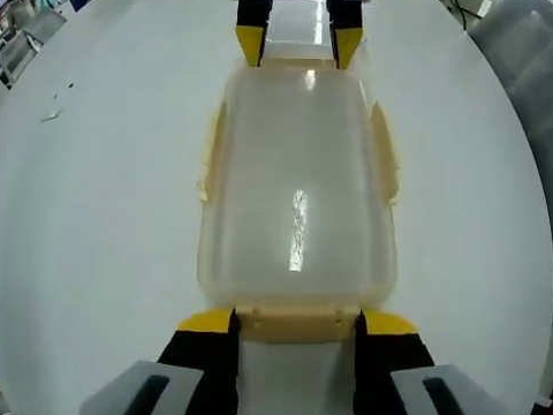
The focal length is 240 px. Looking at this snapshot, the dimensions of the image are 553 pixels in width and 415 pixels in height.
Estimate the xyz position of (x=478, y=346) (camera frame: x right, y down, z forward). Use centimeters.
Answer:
(13.2, 9.6, 10.0)

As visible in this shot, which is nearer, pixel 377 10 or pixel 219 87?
pixel 219 87

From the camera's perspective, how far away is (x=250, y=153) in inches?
5.77

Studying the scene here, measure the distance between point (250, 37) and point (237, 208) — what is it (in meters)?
0.12

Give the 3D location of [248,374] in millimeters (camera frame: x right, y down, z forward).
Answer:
(-18, 92, 111)

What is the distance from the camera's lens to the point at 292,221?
0.13 m

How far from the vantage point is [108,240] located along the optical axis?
0.14 m

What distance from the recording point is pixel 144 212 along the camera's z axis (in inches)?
5.79

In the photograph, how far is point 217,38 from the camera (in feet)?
0.68

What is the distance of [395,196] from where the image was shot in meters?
0.14

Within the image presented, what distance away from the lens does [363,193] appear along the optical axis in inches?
5.31

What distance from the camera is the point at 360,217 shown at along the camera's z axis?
13.2cm

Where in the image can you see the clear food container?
[297, 214]

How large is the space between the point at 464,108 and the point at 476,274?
151 millimetres

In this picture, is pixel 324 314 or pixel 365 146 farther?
pixel 365 146

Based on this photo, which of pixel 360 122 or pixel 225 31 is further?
pixel 225 31

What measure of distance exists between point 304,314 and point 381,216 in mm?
71

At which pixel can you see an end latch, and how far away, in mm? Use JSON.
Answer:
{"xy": [295, 319], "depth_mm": 106}

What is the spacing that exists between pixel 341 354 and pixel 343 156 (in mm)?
116
